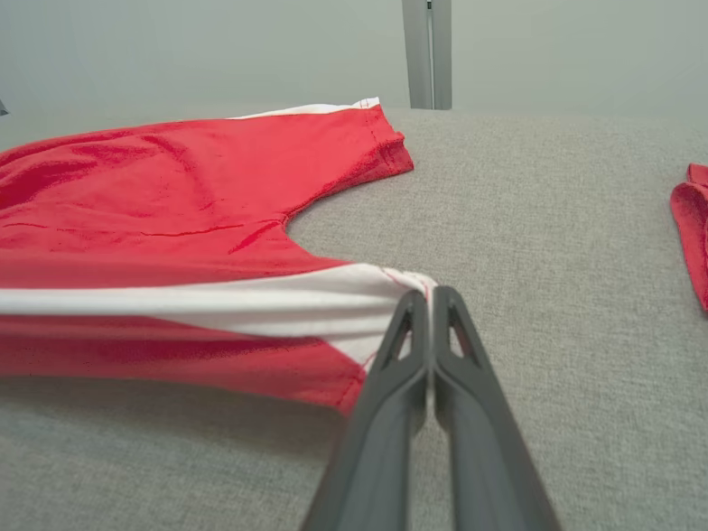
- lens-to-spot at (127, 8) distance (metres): 0.836
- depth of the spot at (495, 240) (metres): 0.243
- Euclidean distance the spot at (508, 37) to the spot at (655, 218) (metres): 0.516
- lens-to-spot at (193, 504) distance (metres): 0.172
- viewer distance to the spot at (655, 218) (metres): 0.238
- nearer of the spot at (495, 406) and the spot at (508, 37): spot at (495, 406)
